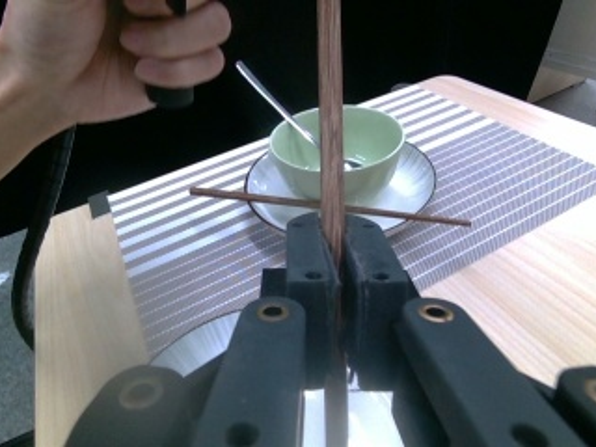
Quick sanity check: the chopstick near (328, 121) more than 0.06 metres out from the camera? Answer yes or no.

yes

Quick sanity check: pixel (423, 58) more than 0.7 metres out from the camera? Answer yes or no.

yes

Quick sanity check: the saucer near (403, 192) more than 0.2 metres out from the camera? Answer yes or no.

yes

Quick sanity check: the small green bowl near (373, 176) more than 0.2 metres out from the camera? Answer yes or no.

yes

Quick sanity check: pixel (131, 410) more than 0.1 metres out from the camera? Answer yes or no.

no

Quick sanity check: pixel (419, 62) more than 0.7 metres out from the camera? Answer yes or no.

yes

